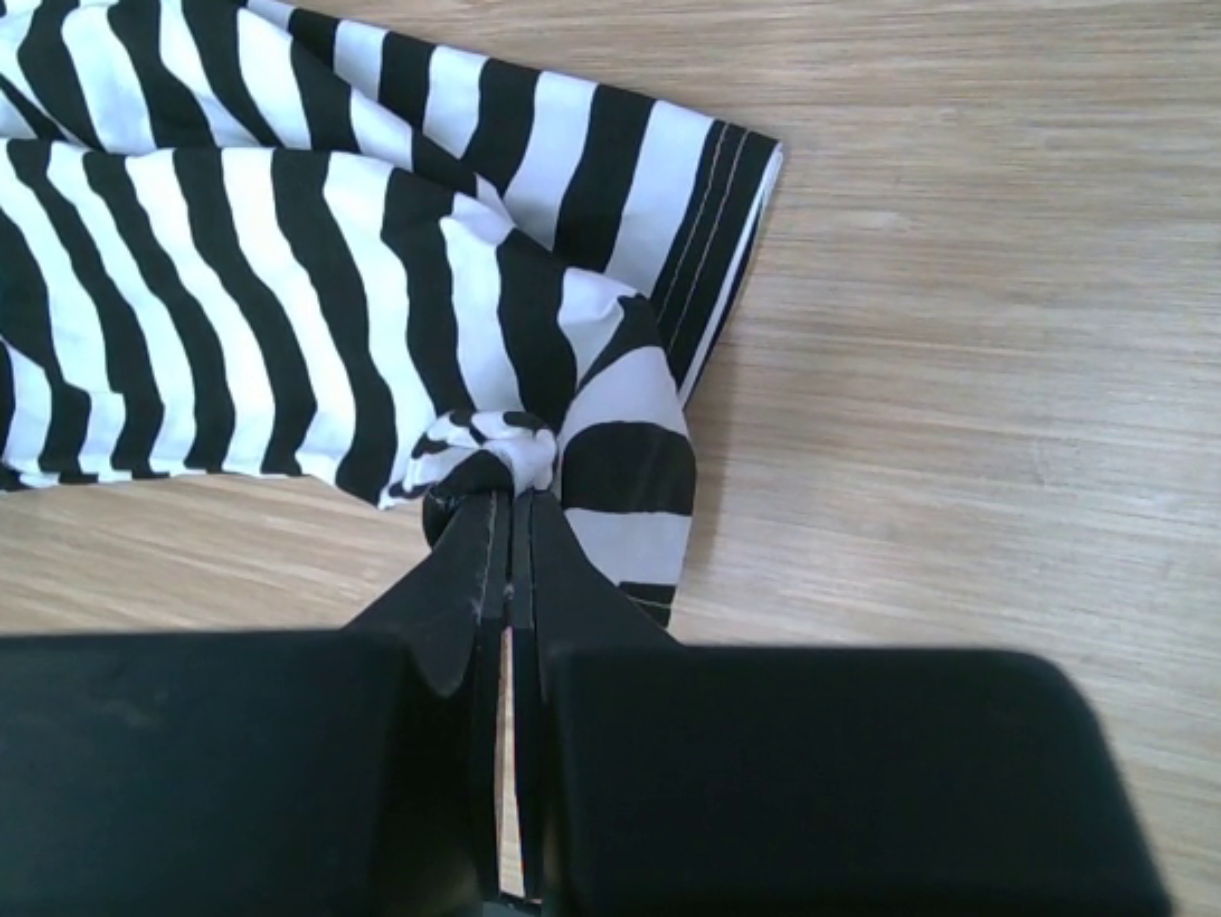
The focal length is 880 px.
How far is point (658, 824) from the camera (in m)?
0.030
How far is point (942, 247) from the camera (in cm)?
23.3
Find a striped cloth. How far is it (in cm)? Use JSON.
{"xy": [150, 224], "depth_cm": 29.4}
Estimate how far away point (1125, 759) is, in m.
0.230
